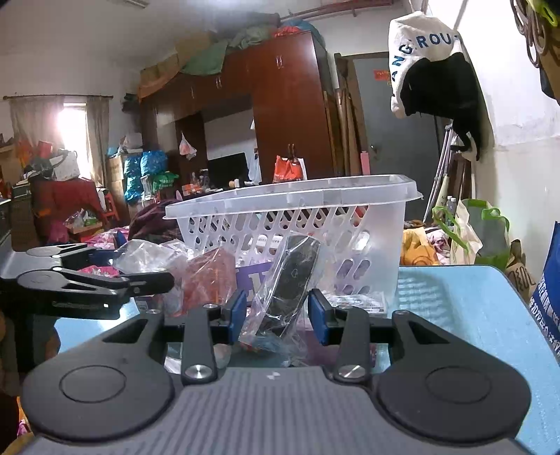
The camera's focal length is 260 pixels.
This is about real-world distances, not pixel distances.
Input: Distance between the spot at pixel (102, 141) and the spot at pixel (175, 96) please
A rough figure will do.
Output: 1.3 m.
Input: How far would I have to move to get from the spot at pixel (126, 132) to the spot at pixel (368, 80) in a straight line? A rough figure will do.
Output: 3.5 m.
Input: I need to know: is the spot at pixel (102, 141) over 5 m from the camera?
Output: No.
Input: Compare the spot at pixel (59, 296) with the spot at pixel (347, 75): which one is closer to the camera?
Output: The spot at pixel (59, 296).
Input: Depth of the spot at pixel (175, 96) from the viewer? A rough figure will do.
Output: 2.9 m.
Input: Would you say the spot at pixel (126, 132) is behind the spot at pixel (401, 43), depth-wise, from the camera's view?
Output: Yes.
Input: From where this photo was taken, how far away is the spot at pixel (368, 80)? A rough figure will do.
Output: 2.3 m.
